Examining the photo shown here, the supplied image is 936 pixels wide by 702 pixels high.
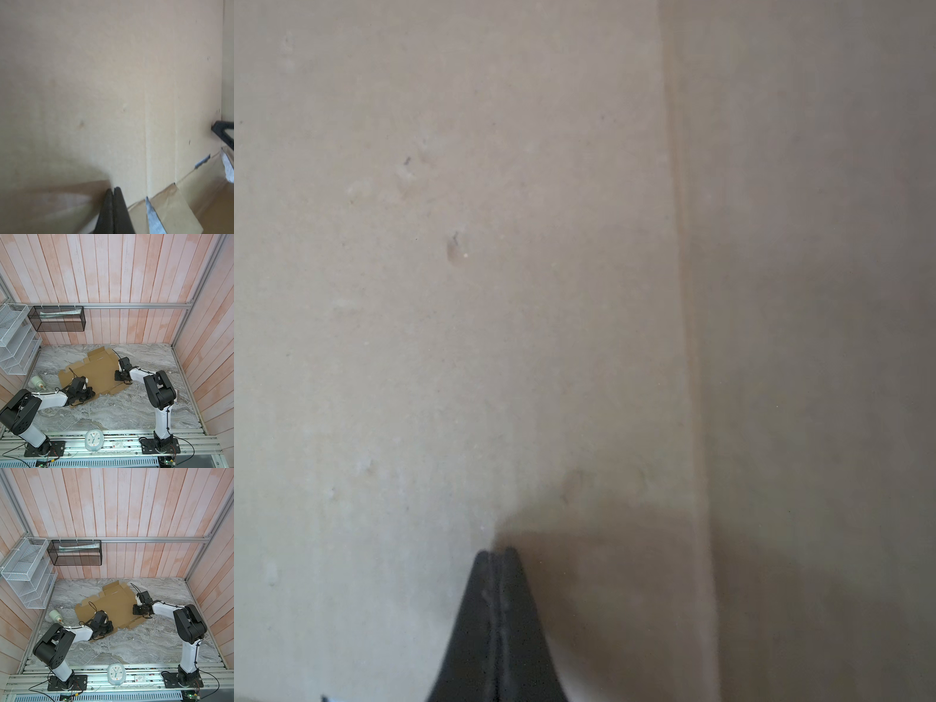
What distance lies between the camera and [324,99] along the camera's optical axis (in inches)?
4.03

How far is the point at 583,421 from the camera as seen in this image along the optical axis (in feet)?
0.316

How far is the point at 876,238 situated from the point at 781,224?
1.6cm

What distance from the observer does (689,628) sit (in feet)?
0.309

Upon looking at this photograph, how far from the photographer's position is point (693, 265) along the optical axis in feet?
0.308

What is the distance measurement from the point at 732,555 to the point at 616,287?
2.34 inches

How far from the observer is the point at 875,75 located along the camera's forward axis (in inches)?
3.55

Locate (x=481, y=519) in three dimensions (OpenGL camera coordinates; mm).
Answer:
(-27, -40, -98)

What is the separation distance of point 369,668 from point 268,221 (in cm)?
12.8

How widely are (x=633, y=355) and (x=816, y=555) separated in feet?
0.168

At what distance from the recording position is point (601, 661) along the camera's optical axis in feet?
0.316

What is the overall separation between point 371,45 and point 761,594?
16.1 cm

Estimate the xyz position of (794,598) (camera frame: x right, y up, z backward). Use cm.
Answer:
(4.1, -4.7, -9.3)

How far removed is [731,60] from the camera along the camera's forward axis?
9.2 cm

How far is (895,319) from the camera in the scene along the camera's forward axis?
0.091 m

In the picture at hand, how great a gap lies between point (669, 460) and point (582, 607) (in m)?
0.039

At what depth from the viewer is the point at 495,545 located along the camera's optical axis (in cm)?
9.8

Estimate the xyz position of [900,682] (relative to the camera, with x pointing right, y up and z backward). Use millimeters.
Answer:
(57, -58, -92)
